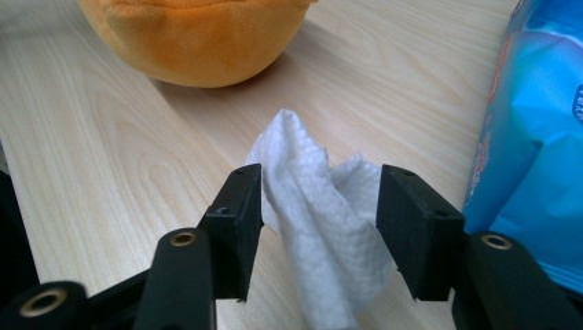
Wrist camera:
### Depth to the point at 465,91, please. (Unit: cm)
Around 18.5 cm.

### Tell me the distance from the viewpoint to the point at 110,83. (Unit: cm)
22.6 cm or so.

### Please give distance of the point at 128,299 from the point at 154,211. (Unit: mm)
Roughly 103 mm in a straight line.

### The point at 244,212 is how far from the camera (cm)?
7.2 cm.

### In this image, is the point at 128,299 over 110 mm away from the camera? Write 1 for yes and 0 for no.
0

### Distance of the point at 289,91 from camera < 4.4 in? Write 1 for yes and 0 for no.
0

